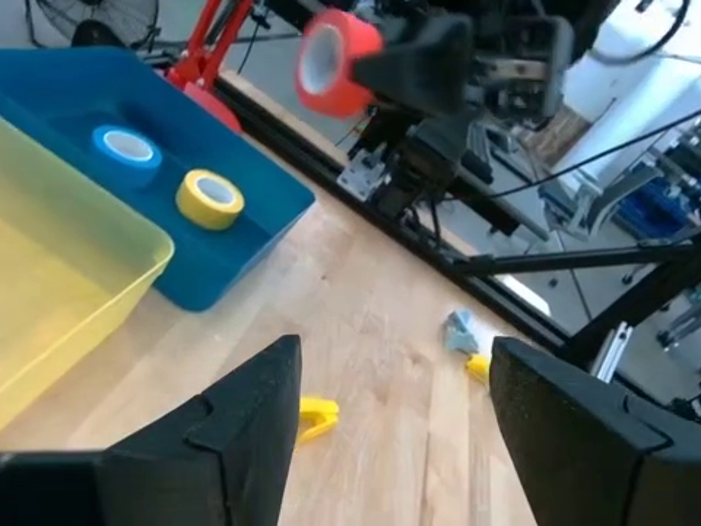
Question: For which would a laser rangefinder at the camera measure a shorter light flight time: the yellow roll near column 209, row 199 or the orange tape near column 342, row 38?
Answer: the orange tape

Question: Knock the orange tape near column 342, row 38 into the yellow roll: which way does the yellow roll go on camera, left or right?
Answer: left

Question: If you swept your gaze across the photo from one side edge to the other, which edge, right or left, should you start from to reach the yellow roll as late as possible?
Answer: right

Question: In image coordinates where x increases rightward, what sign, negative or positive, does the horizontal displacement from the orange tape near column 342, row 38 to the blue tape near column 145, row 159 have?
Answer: negative

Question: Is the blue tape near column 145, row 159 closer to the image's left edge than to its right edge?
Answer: yes

